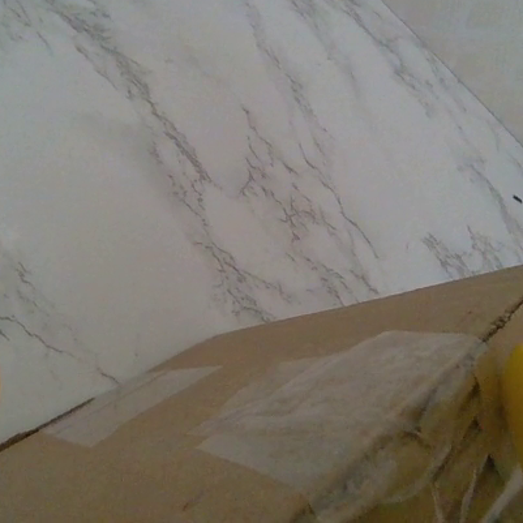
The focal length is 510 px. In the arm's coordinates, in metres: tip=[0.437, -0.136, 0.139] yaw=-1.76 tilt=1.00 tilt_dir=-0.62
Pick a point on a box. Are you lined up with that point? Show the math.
Box: pixel (355, 412)
Where the gripper would land if it went straight down: (63, 379)
Offset right in the image ~ 0.008 m
Offset up in the image ~ -0.008 m
Image right, in the arm's axes = (cos(yaw), sin(yaw)) = (cos(-1.76), sin(-1.76)) = (-0.188, -0.982)
Image up, in the arm's axes = (-sin(yaw), cos(yaw)) = (0.982, -0.188)
Move = offset right * image right + offset up * image up = 0.008 * (-0.188, -0.982) + (-0.008) * (0.982, -0.188) = (-0.009, -0.006) m
Target = tip + move = (0.437, -0.136) + (-0.009, -0.006) = (0.428, -0.142) m
Distance to move = sqrt((-0.009)**2 + (-0.006)**2) = 0.011 m
Lined up (within 0.02 m)? 0.011 < 0.02, so yes
